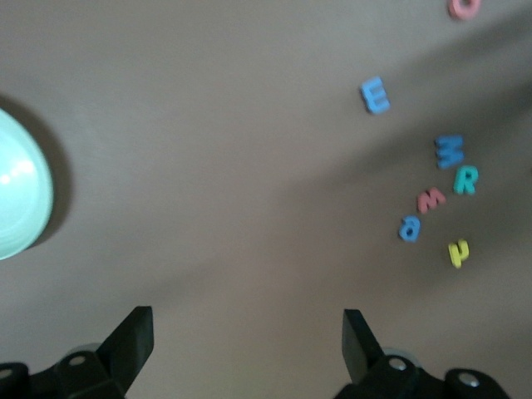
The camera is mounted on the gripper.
- Would cropping away the right half of the photo leave the blue letter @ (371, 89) in it?
A: yes B: no
- B
- If you faced the camera, which of your ears, left or right, would be nearer to the blue letter?
A: left B: right
- A
- Where, left or right, would the green plate @ (27, 187) be in a left-right mirrored copy of the picture?
A: right B: left
- A
